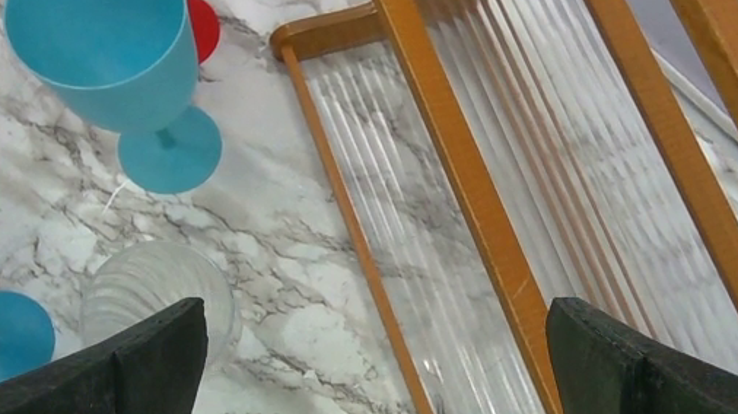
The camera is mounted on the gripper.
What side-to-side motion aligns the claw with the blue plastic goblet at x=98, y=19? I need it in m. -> 0.16 m left.
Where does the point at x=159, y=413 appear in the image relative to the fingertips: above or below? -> Below.
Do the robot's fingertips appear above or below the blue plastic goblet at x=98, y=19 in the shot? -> Below.
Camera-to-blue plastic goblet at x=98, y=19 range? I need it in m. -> 0.31 m.
